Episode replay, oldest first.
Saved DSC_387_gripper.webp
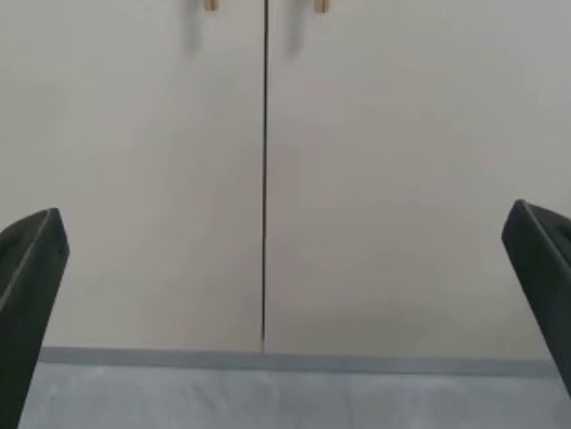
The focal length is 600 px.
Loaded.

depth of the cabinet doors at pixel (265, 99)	49.2 centimetres.
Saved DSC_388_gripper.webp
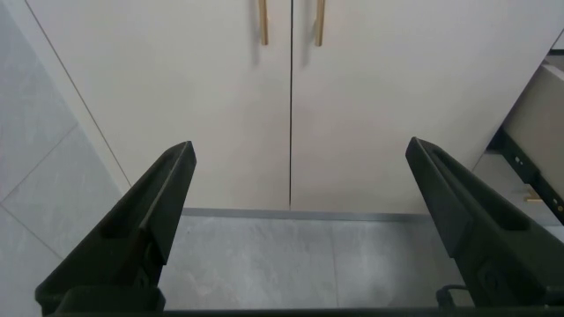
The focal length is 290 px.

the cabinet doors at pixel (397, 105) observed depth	49.7 centimetres.
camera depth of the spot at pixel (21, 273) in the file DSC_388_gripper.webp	45.1 centimetres.
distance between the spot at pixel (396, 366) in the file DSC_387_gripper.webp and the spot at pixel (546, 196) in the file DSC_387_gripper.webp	33.4 centimetres.
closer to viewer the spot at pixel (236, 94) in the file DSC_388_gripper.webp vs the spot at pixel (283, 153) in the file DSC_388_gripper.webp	The spot at pixel (236, 94) in the file DSC_388_gripper.webp.
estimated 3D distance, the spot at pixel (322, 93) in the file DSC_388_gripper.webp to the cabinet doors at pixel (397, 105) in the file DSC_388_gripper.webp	13.4 centimetres.
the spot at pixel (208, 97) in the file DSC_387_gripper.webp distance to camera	48.8 centimetres.
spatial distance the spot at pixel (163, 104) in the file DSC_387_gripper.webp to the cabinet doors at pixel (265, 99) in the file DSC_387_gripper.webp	8.4 centimetres.
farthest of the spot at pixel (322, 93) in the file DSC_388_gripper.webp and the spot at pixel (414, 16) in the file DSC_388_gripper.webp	The spot at pixel (322, 93) in the file DSC_388_gripper.webp.
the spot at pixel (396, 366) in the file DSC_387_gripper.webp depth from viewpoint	79.9 centimetres.
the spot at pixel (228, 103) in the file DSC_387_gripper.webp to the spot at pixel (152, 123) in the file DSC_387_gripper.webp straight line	6.8 centimetres.
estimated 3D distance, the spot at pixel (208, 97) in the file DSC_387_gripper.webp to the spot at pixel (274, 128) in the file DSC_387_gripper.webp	6.1 centimetres.
